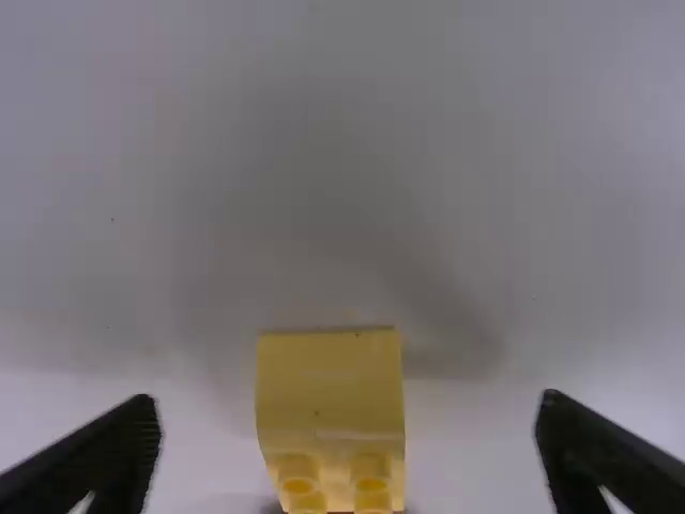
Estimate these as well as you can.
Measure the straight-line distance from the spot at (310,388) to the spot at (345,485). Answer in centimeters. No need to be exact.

3 cm

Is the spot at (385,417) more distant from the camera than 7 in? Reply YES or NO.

NO

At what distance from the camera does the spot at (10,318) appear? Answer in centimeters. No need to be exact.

10 cm

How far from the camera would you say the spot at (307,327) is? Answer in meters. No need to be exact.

0.10 m

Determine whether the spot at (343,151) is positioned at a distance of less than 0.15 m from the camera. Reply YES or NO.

YES

